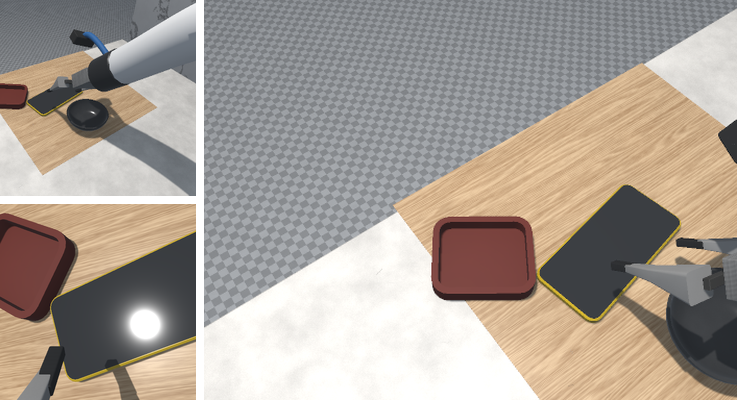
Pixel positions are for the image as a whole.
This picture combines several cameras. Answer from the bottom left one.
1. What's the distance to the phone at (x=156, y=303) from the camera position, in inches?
approx. 7.1 inches
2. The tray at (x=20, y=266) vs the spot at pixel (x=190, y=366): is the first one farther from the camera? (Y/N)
Y
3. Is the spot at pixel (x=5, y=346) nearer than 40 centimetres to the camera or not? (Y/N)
Y
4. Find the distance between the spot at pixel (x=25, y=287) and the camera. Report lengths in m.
approx. 0.243 metres
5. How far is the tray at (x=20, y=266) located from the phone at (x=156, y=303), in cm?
approx. 14.7 centimetres
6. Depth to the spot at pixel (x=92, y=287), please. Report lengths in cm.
approx. 20.6 centimetres
